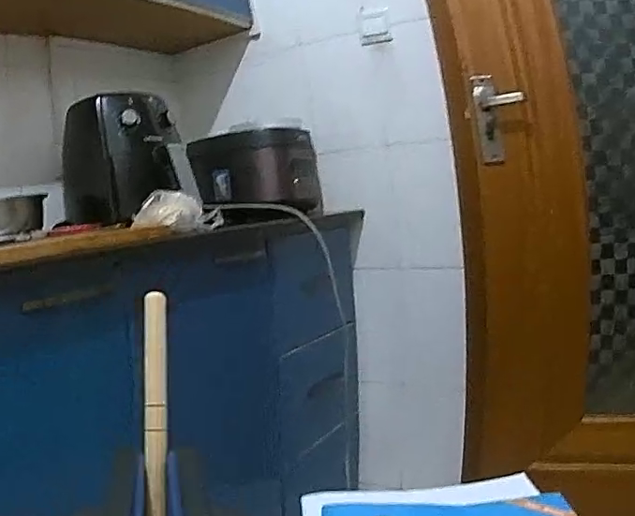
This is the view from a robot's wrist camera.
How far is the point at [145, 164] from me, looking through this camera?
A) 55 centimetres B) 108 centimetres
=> B
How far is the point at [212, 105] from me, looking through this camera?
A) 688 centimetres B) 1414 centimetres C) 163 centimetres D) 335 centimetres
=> C
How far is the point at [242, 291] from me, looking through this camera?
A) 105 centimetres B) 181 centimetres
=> A
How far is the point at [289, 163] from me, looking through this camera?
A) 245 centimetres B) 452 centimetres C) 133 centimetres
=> C
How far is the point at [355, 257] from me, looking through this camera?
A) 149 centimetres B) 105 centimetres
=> A
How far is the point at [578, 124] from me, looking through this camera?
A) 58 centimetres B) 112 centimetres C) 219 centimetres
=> B
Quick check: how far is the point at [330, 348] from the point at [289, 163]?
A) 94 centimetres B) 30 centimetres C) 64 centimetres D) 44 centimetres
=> D
